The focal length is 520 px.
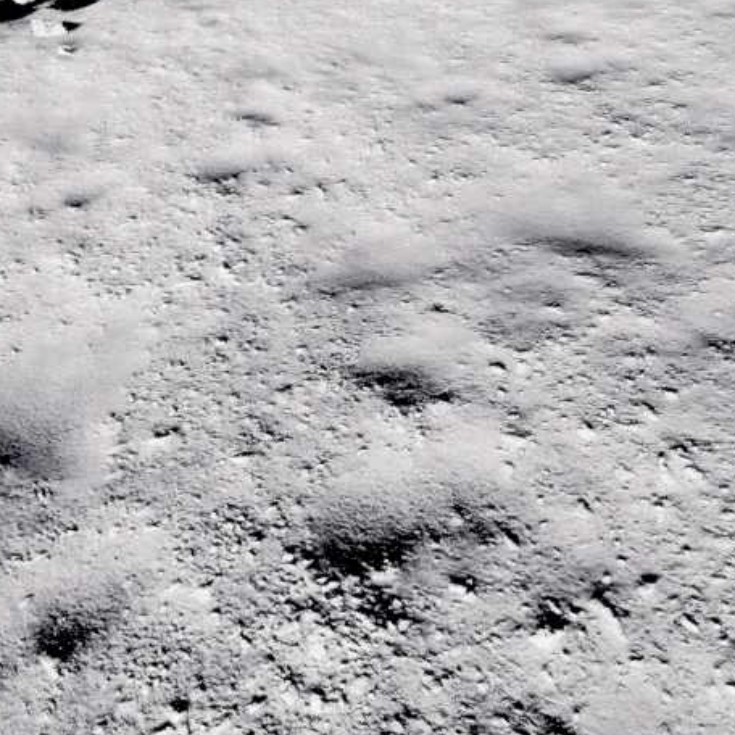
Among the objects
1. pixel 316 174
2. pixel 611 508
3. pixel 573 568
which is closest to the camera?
pixel 573 568

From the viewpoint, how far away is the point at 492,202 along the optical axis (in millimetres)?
4555

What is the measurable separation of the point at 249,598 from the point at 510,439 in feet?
4.89

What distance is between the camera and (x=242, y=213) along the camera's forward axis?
481cm

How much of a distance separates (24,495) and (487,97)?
18.7 ft

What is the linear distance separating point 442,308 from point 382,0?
6921mm

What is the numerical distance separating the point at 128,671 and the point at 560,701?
176 cm

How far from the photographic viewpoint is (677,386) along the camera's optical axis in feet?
9.05

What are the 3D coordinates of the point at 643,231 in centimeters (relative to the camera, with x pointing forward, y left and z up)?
(387, -216, 106)

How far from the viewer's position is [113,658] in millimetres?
2293

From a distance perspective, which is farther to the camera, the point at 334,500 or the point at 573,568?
the point at 334,500

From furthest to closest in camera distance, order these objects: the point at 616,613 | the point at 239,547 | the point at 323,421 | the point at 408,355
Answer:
the point at 408,355, the point at 323,421, the point at 239,547, the point at 616,613

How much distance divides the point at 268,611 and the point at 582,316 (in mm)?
2522

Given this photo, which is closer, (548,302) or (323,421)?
(323,421)

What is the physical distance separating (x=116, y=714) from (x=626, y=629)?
2.06 m

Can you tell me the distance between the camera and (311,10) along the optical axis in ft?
26.1

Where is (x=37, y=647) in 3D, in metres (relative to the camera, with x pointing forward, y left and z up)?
(2.39, 1.45, -1.24)

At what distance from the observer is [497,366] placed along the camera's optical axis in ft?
10.2

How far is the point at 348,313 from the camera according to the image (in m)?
3.73

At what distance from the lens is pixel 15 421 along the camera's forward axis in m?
3.49

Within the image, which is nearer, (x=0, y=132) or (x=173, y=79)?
(x=0, y=132)

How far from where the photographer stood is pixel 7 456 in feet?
10.7

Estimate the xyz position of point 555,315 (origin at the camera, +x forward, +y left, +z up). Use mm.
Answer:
(3347, -1256, 350)
